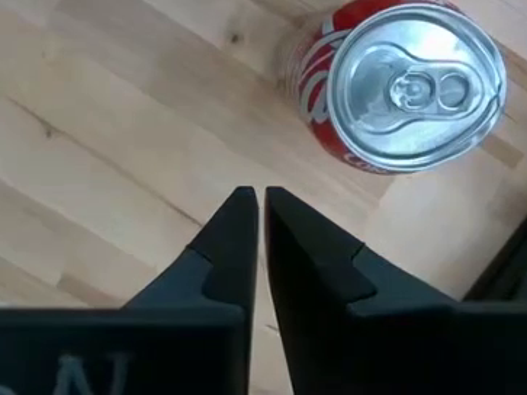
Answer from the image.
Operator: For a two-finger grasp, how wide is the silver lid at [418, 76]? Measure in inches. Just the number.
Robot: 2.1
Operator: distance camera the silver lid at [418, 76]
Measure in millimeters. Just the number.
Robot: 144
